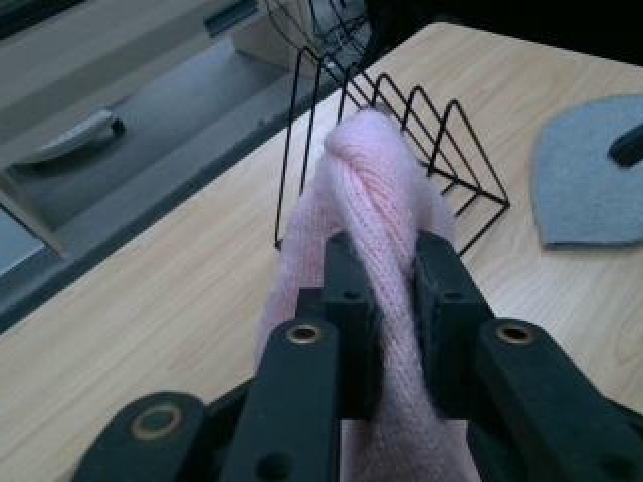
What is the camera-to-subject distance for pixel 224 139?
1.646 meters

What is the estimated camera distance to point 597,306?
0.351 meters

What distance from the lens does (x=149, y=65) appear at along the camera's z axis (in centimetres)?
136.2

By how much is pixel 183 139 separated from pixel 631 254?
63.09 inches

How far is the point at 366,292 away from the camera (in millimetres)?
84

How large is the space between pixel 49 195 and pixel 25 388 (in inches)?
57.41

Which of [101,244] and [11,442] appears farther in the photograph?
[101,244]

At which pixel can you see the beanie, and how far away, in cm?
(376,181), 10.1 cm

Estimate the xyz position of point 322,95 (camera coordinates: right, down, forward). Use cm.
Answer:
(0.6, -57.4, 171.8)

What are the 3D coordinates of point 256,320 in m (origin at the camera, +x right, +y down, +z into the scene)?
(-0.061, 0.075, 0.415)

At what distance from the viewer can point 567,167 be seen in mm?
446

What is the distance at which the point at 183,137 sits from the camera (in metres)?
1.706

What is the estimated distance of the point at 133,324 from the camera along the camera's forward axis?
1.453ft

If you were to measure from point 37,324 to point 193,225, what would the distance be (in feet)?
0.623

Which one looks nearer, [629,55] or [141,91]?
[629,55]

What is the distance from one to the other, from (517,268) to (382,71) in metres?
0.388

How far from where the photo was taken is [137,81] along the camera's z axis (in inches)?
53.49

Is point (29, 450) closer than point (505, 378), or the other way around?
point (505, 378)
